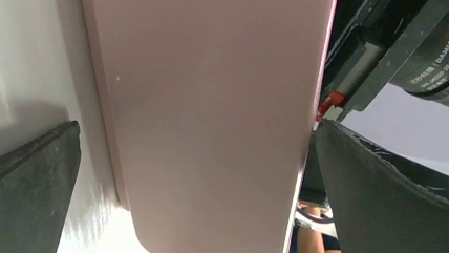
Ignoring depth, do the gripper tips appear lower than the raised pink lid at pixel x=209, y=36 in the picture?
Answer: yes
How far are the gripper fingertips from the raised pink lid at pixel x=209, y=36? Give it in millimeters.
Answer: 43
